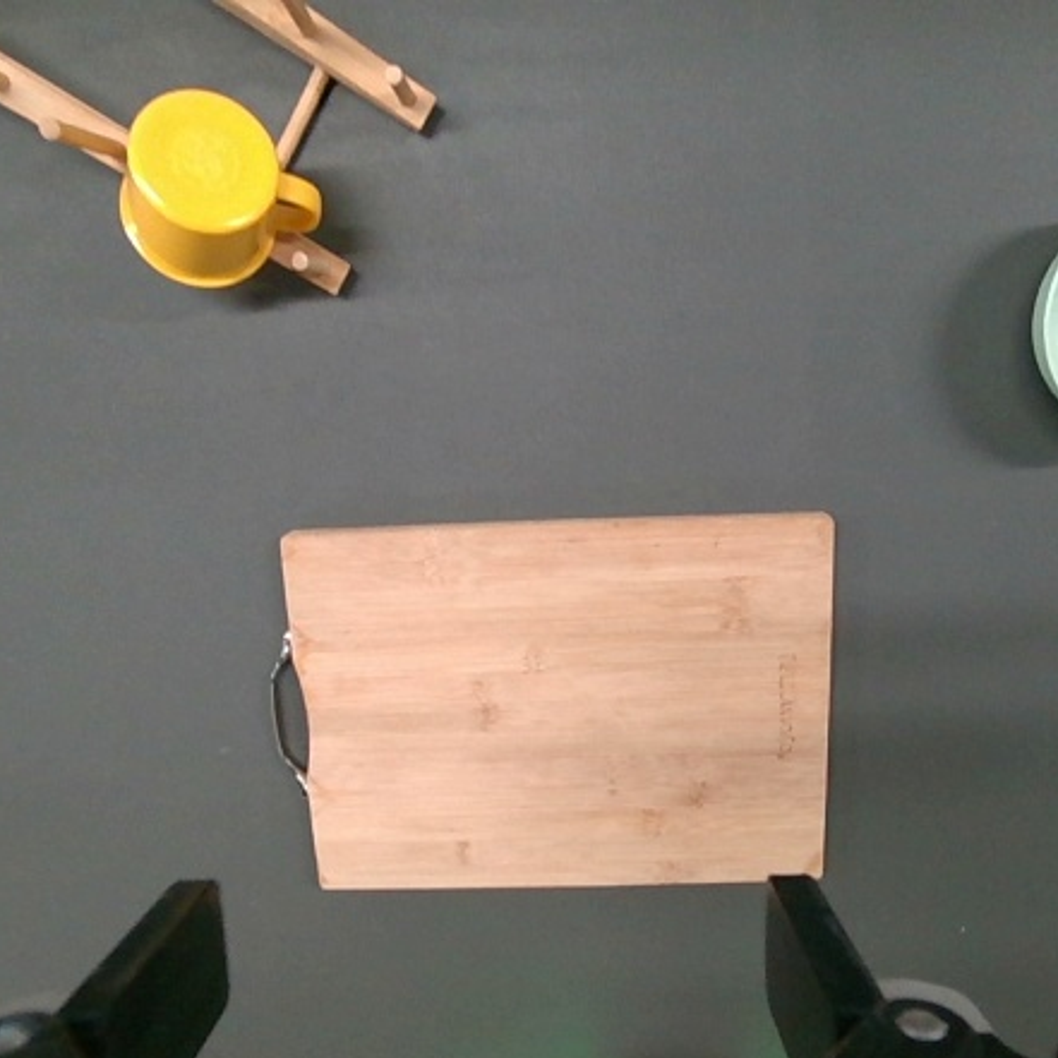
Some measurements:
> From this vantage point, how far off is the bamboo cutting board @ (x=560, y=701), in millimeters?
579
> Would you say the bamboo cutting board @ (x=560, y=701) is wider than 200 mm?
Yes
